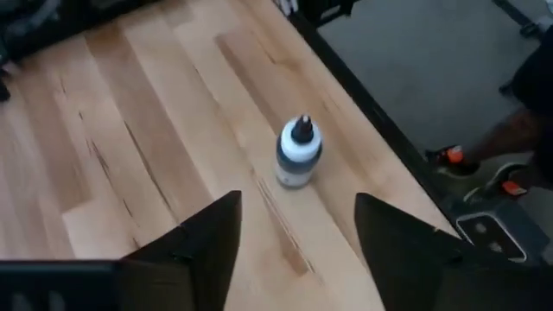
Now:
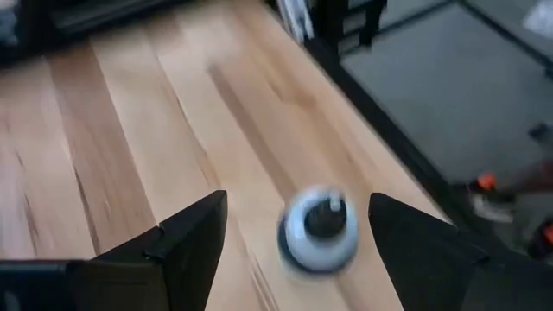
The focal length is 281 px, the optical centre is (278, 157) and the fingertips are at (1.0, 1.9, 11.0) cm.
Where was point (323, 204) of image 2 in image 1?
[300, 121]
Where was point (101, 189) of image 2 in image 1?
[147, 135]
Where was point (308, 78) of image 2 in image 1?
[294, 45]
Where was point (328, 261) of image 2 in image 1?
[307, 154]
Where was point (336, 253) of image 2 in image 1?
[311, 149]
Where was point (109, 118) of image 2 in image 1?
[142, 82]
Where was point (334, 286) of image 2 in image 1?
[315, 192]
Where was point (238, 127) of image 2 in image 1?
[241, 84]
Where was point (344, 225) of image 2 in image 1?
[313, 133]
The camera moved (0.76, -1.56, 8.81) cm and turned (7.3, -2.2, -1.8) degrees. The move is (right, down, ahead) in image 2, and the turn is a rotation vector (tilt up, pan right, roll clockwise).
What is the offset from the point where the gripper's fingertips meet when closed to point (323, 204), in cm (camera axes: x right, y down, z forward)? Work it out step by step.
In image 1: (300, 121)
Lens distortion: small
With the camera's turn undone = (300, 121) rotated by (-7.3, 2.2, 1.8) degrees = (311, 158)
Disparity in y = 158 - 204 = -46 px
Pixels from centre = 158 - 157 = 1 px
Depth = (focal length * move down - pixels from centre * move ahead) / disparity = (281 * (-1.56) - 1 * 8.81) / (-46) = (-438.36 - 8.81) / (-46) = -447.17 / (-46) = 9.7 cm
Right of the camera = (x - centre x) * depth / focal length = (323 - 278) * 9.7 / 281 = 1.6 cm
Down from the camera = (y - centre y) * depth / focal length = (204 - 157) * 9.7 / 281 = 1.6 cm
From the fingertips = (right, down, depth) - fingertips = (1.6, 1.6, 9.7) - (1.0, 1.9, 11.0) = (0.6, -0.3, -1.3) cm
Between the fingers? yes
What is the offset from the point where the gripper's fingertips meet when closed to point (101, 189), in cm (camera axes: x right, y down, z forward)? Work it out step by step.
In image 1: (147, 135)
Lens distortion: small
With the camera's turn undone = (147, 135) rotated by (-7.3, 2.2, 1.8) degrees = (160, 167)
Disparity in x = 160 - 101 = 59 px
Pixels from centre = 160 - 278 = -118 px
Depth = (focal length * move right - pixels from centre * move ahead) / disparity = (281 * 0.76 - (-118) * 8.81) / 59 = (213.56 - (-1039.58)) / 59 = 1253.14 / 59 = 21.2 cm
Right of the camera = (x - centre x) * depth / focal length = (101 - 278) * 21.2 / 281 = -13.4 cm
Down from the camera = (y - centre y) * depth / focal length = (189 - 157) * 21.2 / 281 = 2.4 cm
From the fingertips = (right, down, depth) - fingertips = (-13.4, 2.4, 21.2) - (1.0, 1.9, 11.0) = (-14.4, 0.5, 10.2) cm
Between the fingers? no
